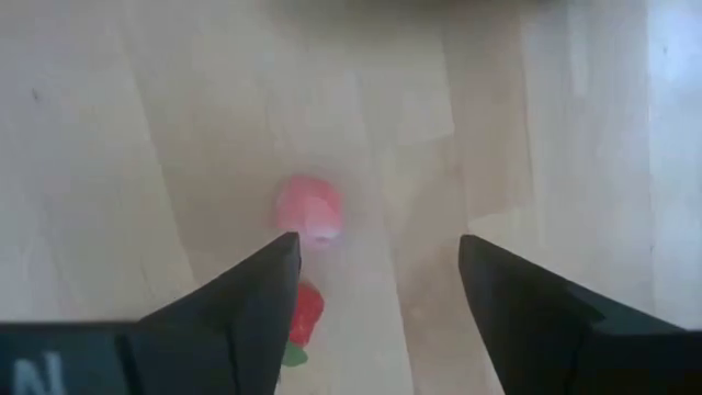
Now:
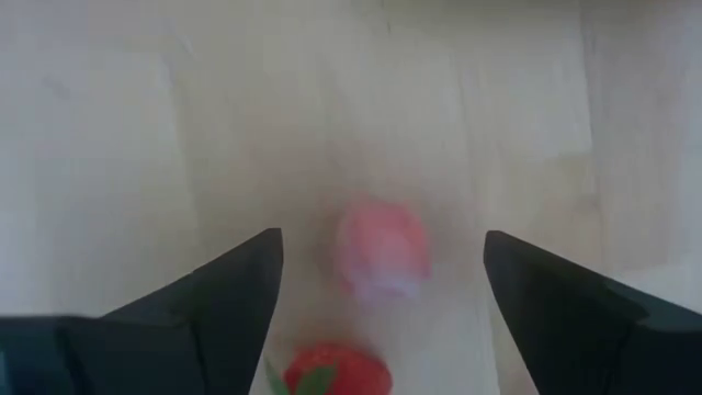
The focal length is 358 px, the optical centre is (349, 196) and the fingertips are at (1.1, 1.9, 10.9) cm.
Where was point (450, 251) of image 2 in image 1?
[360, 211]
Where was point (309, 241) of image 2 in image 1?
[258, 207]
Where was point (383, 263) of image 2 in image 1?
[315, 220]
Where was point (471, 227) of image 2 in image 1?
[374, 194]
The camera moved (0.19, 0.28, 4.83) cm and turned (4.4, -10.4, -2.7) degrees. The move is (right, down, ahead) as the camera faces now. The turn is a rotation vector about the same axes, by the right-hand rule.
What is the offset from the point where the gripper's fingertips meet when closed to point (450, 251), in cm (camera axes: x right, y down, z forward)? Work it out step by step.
Match in image 1: (360, 211)
Lens distortion: small
Corrected for the turn = (360, 211) rotated by (-4.4, 10.4, 2.7) degrees = (425, 241)
Disparity in x = 425 - 450 = -25 px
Pixels from centre = 425 - 349 = 76 px
Depth = (focal length · move right - pixels from centre · move ahead) / disparity = (358 · 0.19 - 76 · 4.83) / (-25) = (68.02 - 367.08) / (-25) = -299.06 / (-25) = 12.0 cm
Right of the camera = (x - centre x) · depth / focal length = (450 - 349) · 12.0 / 358 = 3.4 cm
Down from the camera = (y - centre y) · depth / focal length = (251 - 196) · 12.0 / 358 = 1.8 cm
From the fingertips = (right, down, depth) - fingertips = (3.4, 1.8, 12.0) - (1.1, 1.9, 10.9) = (2.3, -0.1, 1.1) cm
Would closing now pinch that exact spot? maybe
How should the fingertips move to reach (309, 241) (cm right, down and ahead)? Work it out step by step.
Match in image 1: (258, 207)
Lens distortion: small
Corrected for the turn = (258, 207) rotated by (-4.4, 10.4, 2.7) degrees = (324, 231)
Disparity in x = 324 - 309 = 15 px
Pixels from centre = 324 - 349 = -25 px
Depth = (focal length · move right - pixels from centre · move ahead) / disparity = (358 · 0.19 - (-25) · 4.83) / 15 = (68.02 - (-120.75)) / 15 = 188.77 / 15 = 12.6 cm
Right of the camera = (x - centre x) · depth / focal length = (309 - 349) · 12.6 / 358 = -1.4 cm
Down from the camera = (y - centre y) · depth / focal length = (241 - 196) · 12.6 / 358 = 1.6 cm
From the fingertips = (right, down, depth) - fingertips = (-1.4, 1.6, 12.6) - (1.1, 1.9, 10.9) = (-2.5, -0.3, 1.7) cm
Would closing now pinch that exact spot? no
